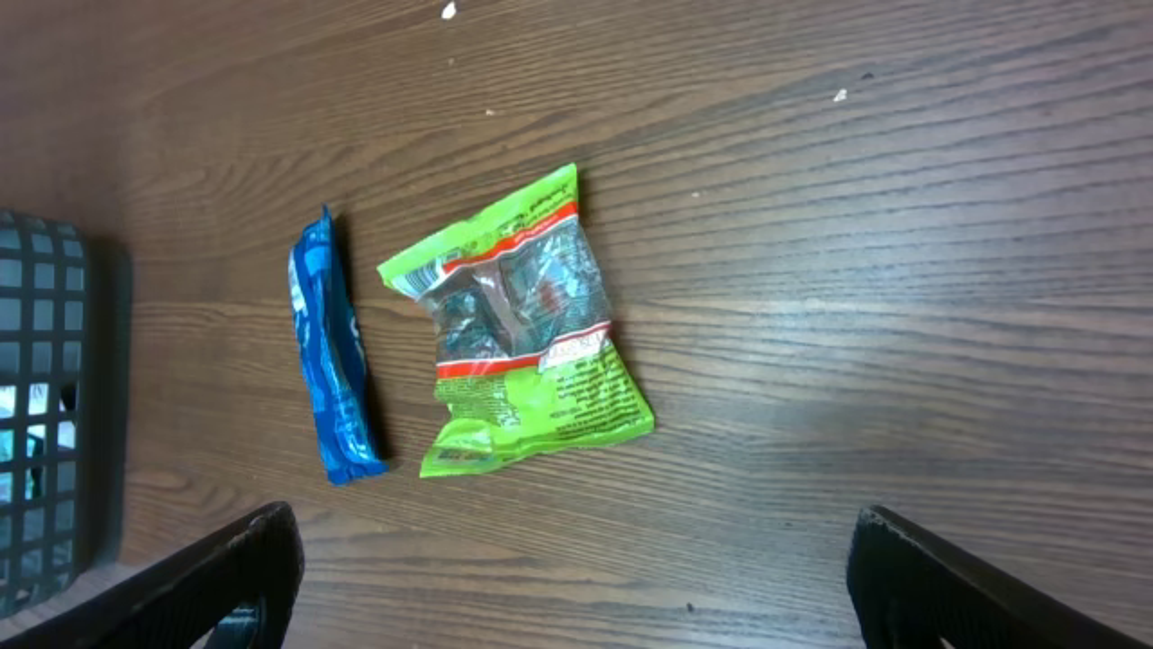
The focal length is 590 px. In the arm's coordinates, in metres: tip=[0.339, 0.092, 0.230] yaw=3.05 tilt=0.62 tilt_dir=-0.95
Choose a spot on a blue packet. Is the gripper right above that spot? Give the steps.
Blue packet: at (334, 366)
Spot straight below the gripper: (761, 398)
Gap right in the image ≈ -0.279 m
Gap up in the image ≈ 0.010 m
Image right, in the arm's axes = (cos(yaw), sin(yaw)) = (cos(3.05), sin(3.05)) = (-0.996, 0.091)
Image up, in the arm's axes = (-sin(yaw), cos(yaw)) = (-0.091, -0.996)
Move = gap right * image right + gap up * image up = -0.279 * (-0.996, 0.091) + 0.010 * (-0.091, -0.996) = (0.277, -0.035) m
Target = tip + move = (0.339, 0.092) + (0.277, -0.035) = (0.616, 0.057) m
Length of the move = sqrt(0.277^2 + (-0.035)^2) = 0.279 m
Lined up (within 0.02 m)? 0.279 >= 0.02, so no
